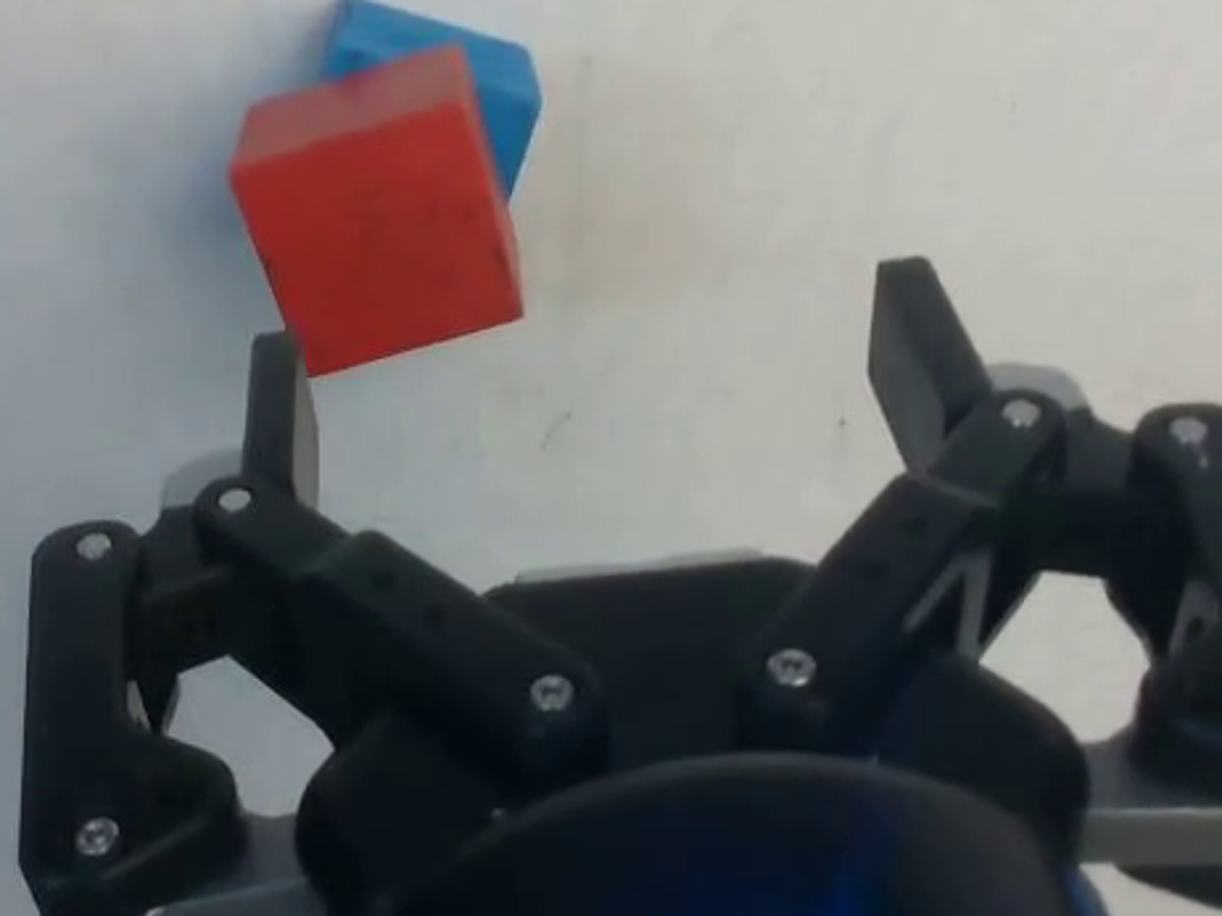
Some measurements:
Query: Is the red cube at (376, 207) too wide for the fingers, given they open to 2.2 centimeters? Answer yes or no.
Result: Yes.
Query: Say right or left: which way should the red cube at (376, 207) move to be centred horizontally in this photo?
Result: Right.
